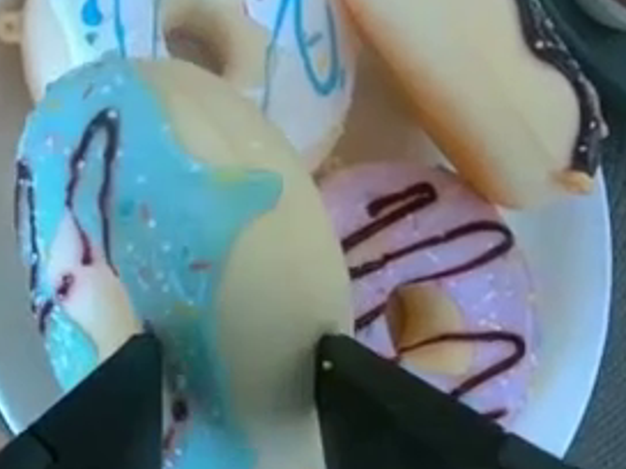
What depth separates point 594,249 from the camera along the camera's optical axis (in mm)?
245

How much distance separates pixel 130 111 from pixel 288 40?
3.20 inches

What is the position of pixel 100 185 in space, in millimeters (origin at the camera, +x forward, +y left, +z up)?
(108, 32, 7)

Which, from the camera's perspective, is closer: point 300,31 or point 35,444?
point 35,444

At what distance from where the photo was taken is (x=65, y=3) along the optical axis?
0.504 ft

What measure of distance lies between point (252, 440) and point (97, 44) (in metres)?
0.093

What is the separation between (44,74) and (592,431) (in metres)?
0.211

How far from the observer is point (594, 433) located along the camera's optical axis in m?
0.268

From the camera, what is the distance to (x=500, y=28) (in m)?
0.164

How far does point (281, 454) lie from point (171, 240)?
0.034 meters

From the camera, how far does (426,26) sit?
166 millimetres

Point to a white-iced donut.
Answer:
(192,12)

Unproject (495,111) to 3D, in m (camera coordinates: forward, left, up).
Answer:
(0.167, -0.037, 0.025)

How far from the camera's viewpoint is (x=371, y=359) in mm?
99

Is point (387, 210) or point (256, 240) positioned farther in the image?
point (387, 210)

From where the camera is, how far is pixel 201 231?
3.94 inches

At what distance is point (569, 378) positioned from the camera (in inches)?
9.16

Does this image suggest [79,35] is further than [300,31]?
No
